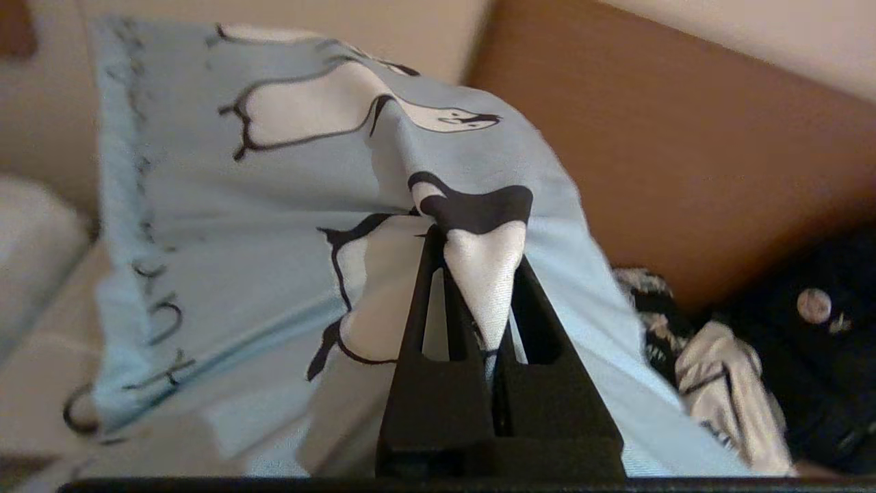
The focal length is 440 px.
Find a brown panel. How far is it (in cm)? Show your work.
Pixel: (684, 150)
Edges: (627, 265), (709, 42)
Span in the image = √((709 - 627)² + (265 - 42)²) = 238 px
Actual span ≈ 40.2 cm
Distance from the camera = focal length · actual span / span in the image = 440 · 40.2 / 238 = 74.3 cm
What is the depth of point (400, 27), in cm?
58.5
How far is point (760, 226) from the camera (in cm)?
78.0
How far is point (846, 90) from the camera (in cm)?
64.2
